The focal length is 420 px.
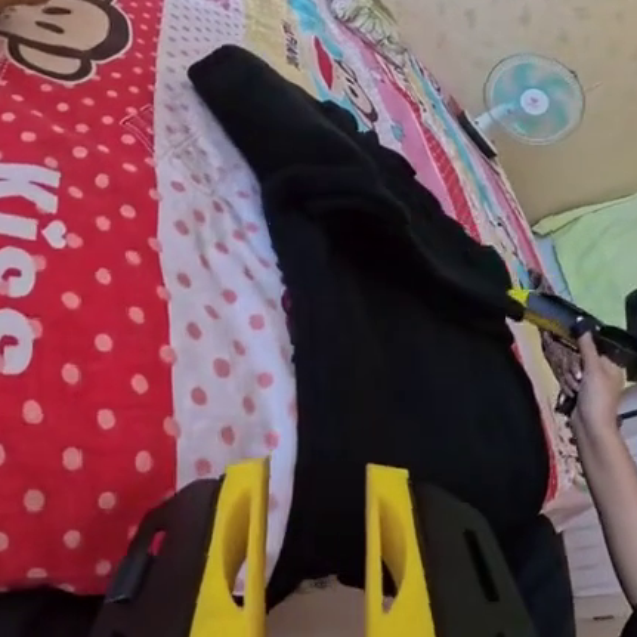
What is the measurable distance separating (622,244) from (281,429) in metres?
2.438

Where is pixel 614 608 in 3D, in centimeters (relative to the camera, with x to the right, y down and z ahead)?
(178.2, 149.9, 162.7)

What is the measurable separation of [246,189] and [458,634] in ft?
0.870

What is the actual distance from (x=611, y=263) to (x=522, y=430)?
2.034 metres

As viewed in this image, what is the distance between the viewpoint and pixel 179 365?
6.60 inches

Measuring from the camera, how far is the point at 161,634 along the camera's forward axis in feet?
0.187

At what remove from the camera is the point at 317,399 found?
0.213 metres

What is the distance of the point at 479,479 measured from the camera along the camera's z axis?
33.8 cm

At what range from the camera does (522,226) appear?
131.3 cm

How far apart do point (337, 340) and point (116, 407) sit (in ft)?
0.438

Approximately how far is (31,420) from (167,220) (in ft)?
0.384

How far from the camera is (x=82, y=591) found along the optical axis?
0.121m

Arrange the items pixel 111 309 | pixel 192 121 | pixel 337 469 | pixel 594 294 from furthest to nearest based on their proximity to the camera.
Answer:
pixel 594 294 → pixel 192 121 → pixel 337 469 → pixel 111 309

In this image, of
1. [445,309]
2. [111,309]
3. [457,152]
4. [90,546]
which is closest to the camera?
[90,546]

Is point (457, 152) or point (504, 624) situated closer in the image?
point (504, 624)

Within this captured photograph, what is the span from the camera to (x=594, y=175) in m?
1.947

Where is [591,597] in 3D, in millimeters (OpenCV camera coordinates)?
(1665, 1480, 1730)

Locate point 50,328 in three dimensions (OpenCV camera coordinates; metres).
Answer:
(-0.095, -0.003, 0.135)

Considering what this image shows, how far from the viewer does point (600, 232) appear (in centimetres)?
202.5

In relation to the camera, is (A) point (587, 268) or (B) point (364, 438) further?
(A) point (587, 268)

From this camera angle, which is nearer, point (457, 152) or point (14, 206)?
point (14, 206)

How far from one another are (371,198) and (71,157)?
18.0cm

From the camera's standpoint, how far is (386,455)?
0.243m
